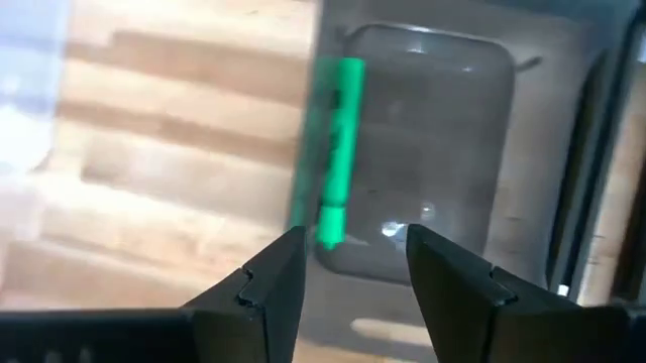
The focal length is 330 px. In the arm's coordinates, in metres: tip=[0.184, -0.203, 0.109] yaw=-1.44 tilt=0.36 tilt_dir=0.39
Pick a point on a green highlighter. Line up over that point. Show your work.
Green highlighter: pixel (330, 227)
Going straight down, the gripper lands at: (360, 205)
Error right in the image: about -0.020 m
Error up in the image: about -0.013 m
Image right, in the arm's axes = (cos(yaw), sin(yaw)) = (cos(-1.44), sin(-1.44)) = (0.130, -0.991)
Image up, in the arm's axes = (-sin(yaw), cos(yaw)) = (0.991, 0.130)
Move = error right * image right + error up * image up = -0.020 * (0.130, -0.991) + (-0.013) * (0.991, 0.130) = (-0.015, 0.018) m
New position = tip + move = (0.184, -0.203) + (-0.015, 0.018) = (0.169, -0.185) m
Distance to move = sqrt((-0.015)^2 + 0.018^2) = 0.023 m
Lined up before moving (within 0.02 m)? 0.023 >= 0.02, so no
